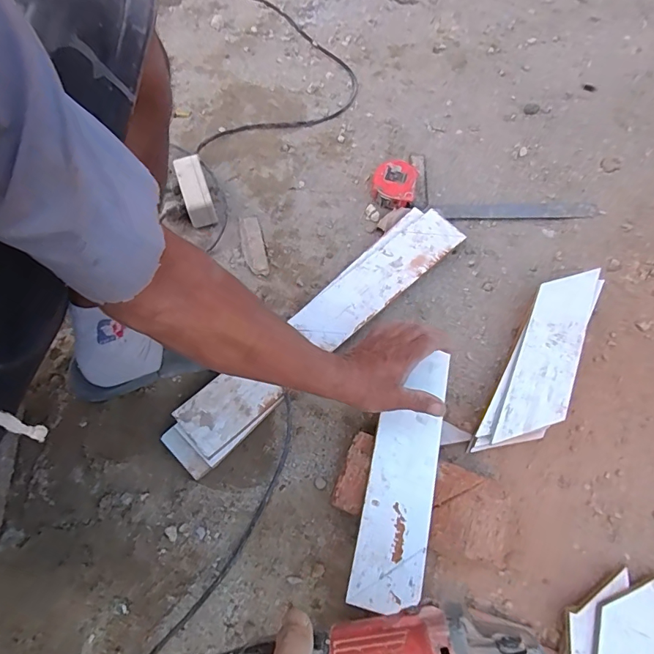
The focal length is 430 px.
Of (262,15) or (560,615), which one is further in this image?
(262,15)

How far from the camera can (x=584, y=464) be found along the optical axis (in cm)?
55.1

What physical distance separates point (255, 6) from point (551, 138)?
0.763m

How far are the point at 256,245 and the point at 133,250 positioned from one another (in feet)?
1.362

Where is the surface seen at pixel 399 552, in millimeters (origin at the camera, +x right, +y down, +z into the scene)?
(75, 235, 442)

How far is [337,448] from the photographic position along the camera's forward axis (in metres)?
0.556

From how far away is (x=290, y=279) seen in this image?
2.178ft

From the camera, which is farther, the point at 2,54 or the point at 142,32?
the point at 142,32

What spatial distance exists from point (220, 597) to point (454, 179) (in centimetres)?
72.7

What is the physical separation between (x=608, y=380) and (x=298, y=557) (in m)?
0.487

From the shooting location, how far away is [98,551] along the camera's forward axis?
1.603ft

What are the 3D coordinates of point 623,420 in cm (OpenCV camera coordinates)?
(39.9, 12.7, 58.7)

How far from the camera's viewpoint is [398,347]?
468 mm

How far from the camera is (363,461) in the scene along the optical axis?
49.4 cm

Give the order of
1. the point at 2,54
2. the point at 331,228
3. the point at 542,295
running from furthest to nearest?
1. the point at 331,228
2. the point at 542,295
3. the point at 2,54

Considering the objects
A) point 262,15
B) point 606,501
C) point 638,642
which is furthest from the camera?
point 262,15

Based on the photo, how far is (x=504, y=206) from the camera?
74.4cm

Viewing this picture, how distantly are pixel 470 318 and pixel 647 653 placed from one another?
412 millimetres

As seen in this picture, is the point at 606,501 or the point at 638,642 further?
the point at 606,501

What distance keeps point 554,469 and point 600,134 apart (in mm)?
634

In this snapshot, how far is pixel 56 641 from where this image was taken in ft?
1.491

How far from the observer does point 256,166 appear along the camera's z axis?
2.477 ft

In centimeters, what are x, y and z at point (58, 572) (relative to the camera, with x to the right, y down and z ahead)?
(-31.4, 28.6, 48.0)
